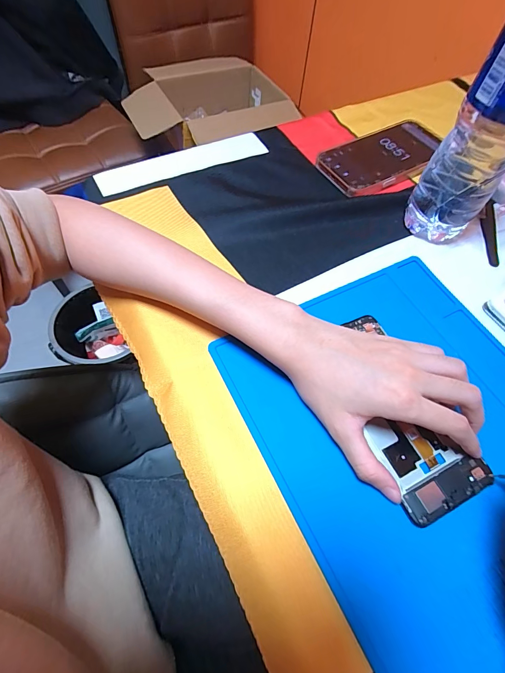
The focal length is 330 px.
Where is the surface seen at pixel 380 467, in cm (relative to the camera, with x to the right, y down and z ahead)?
(8.5, 8.6, 22.1)

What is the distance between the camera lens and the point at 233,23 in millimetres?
1009

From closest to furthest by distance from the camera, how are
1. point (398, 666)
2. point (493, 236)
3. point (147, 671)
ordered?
1. point (398, 666)
2. point (147, 671)
3. point (493, 236)

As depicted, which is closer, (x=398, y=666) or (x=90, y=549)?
(x=398, y=666)

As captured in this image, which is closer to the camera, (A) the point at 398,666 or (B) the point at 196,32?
(A) the point at 398,666

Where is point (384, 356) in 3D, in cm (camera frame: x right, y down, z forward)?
(9.1, 1.4, 23.0)

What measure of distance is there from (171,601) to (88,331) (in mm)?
692

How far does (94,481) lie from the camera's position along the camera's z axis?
1.231 feet

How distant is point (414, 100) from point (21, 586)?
2.360 feet

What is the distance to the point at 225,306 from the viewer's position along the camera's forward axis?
24.4 cm

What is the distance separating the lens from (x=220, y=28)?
3.308 feet

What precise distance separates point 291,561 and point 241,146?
439mm

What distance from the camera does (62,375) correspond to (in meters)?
0.44

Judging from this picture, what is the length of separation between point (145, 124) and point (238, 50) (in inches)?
20.81

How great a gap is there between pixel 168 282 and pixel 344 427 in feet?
0.54

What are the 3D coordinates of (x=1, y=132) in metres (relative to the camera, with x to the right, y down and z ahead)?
(-0.708, -0.575, 0.942)

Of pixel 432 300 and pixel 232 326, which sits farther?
pixel 432 300

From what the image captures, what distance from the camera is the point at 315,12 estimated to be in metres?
1.12

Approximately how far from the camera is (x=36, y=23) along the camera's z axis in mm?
884

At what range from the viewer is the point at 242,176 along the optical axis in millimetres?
392

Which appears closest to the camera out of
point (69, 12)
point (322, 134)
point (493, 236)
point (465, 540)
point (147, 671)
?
point (465, 540)

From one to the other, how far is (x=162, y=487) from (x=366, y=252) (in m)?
0.35

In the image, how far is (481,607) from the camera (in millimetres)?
201
